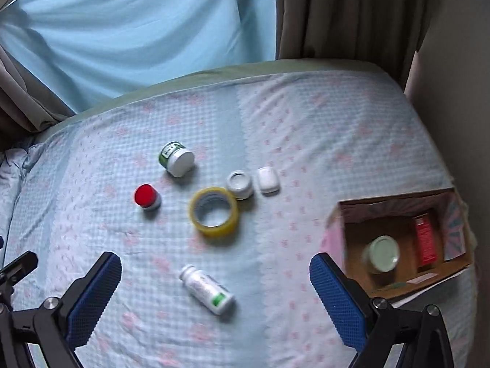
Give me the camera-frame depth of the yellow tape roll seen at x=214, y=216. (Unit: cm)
47.3 centimetres

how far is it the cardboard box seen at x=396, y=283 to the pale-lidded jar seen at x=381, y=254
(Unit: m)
0.073 metres

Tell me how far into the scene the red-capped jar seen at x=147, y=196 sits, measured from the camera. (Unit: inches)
19.2 inches

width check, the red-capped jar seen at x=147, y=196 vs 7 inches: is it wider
No

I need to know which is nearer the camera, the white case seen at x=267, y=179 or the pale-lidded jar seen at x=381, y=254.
The pale-lidded jar

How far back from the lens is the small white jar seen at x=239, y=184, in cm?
44.4 centimetres

